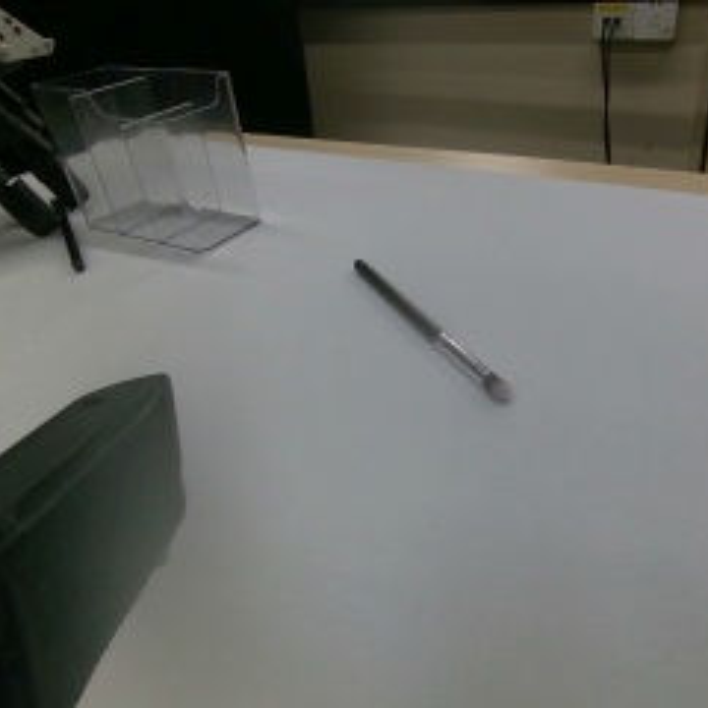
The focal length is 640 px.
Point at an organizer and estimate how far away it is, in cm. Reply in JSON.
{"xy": [154, 157], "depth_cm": 38.6}
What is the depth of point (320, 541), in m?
0.213
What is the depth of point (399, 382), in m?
0.283
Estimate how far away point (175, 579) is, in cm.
20.5
